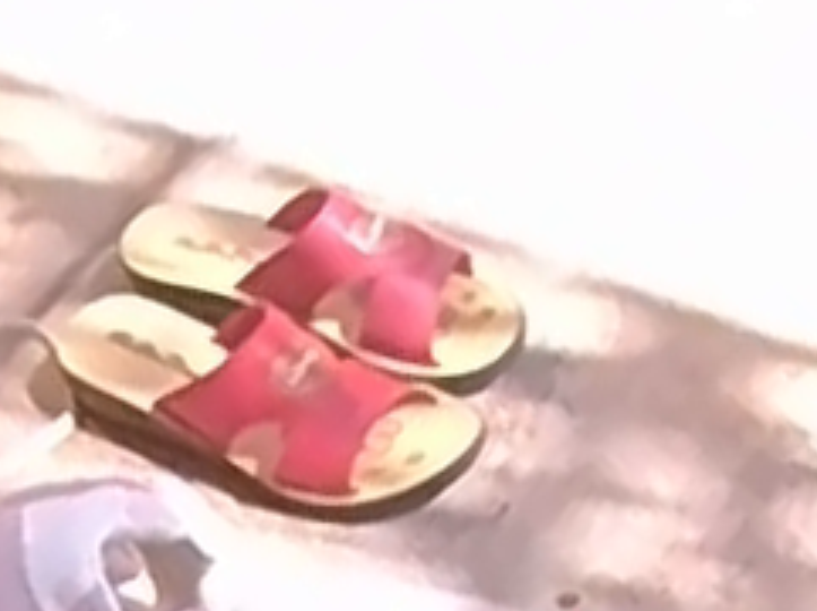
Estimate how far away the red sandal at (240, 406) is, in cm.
102.4
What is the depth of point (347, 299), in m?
1.04
